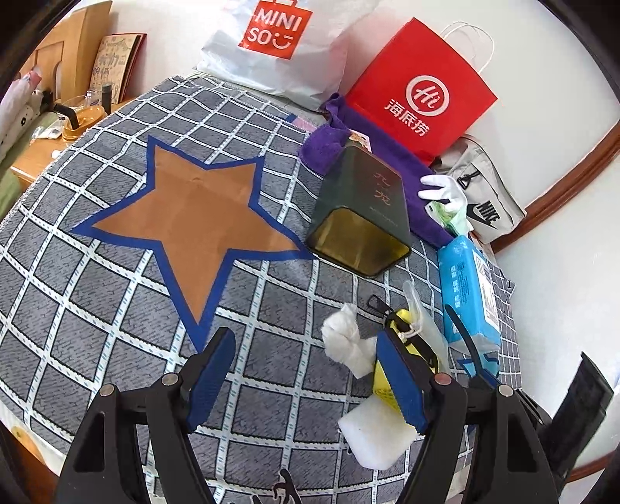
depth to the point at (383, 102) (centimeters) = 34.5
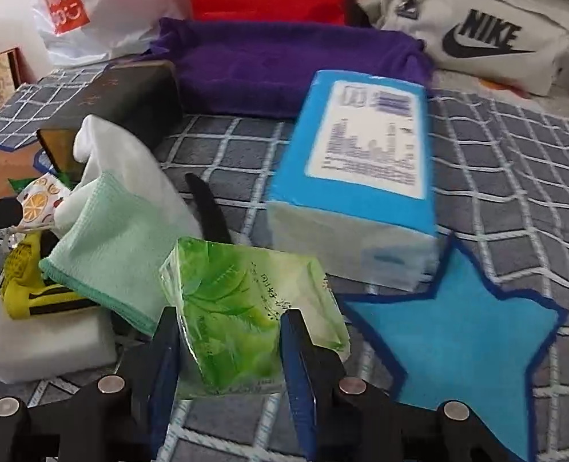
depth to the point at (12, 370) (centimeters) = 13.9
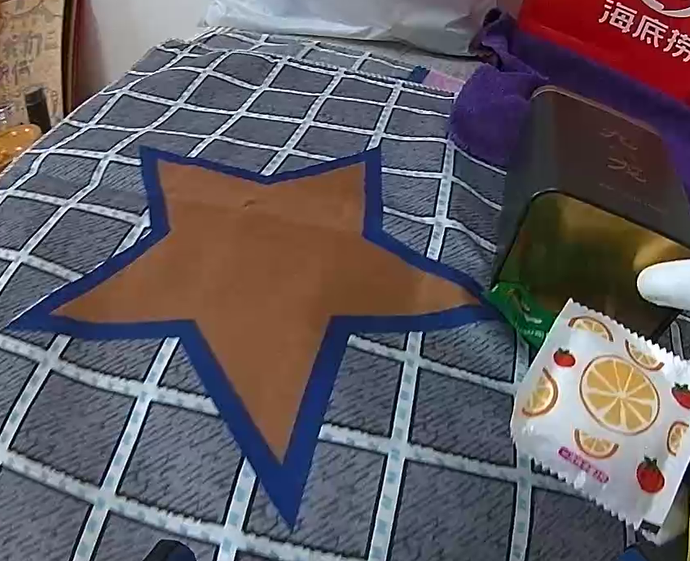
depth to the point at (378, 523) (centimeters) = 13.4
